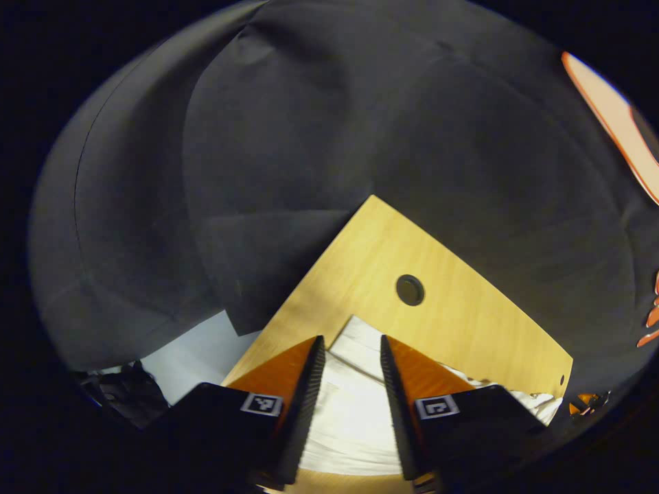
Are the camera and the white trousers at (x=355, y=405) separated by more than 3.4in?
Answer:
Yes.
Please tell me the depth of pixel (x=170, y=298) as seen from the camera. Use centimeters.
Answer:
Relative to the camera, pixel (x=170, y=298) sits at a depth of 42.7cm.
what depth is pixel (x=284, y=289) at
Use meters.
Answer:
The range from the camera to pixel (x=284, y=289) is 0.606m.
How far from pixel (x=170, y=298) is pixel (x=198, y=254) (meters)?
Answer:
The Euclidean distance from pixel (x=198, y=254) to pixel (x=170, y=298) measures 0.203m.
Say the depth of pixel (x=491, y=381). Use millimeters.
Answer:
The distance between the lens and pixel (x=491, y=381) is 248mm.
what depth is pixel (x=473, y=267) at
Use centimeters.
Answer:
The depth of pixel (x=473, y=267) is 38.8cm.
